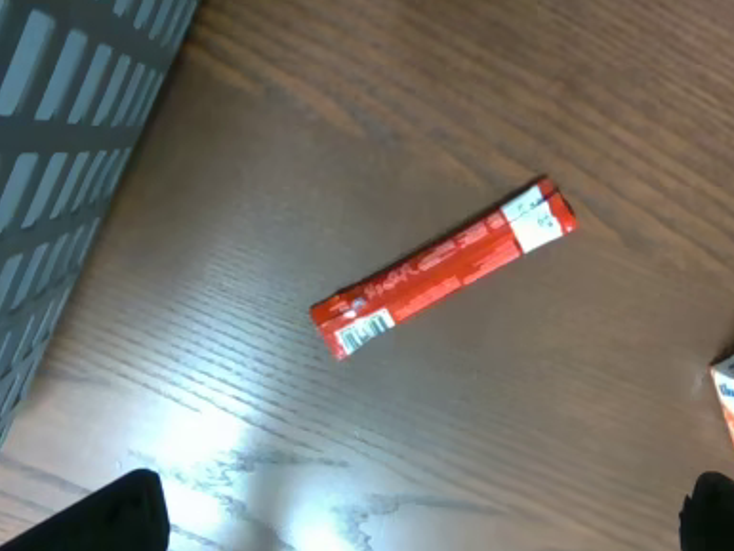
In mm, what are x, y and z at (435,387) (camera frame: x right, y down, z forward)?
(42, 68, 370)

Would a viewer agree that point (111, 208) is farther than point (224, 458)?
No

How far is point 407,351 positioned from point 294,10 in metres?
0.198

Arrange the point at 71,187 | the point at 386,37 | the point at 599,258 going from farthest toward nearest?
the point at 599,258
the point at 386,37
the point at 71,187

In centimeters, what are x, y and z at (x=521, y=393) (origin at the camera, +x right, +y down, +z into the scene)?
(9.5, 7.2, 37.1)

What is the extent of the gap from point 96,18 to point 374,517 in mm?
311

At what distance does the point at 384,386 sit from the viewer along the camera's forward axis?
36.9cm

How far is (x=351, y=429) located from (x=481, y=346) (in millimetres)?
93

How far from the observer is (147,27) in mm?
232

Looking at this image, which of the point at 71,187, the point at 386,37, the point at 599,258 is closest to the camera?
the point at 71,187

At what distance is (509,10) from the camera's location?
13.20 inches

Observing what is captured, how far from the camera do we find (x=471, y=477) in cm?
38.0

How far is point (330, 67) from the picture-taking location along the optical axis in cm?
33.9

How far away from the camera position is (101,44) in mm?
195

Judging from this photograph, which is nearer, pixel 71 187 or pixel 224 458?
pixel 71 187

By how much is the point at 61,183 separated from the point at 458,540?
0.306 m

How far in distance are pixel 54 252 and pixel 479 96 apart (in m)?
0.225

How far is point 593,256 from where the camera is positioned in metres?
0.359

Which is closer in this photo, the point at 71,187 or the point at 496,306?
the point at 71,187

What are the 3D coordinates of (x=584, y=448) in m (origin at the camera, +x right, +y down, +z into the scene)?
(0.137, 0.110, 0.378)

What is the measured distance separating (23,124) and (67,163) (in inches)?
1.86

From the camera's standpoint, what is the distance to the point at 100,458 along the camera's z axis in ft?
1.222

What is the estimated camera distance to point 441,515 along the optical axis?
383mm
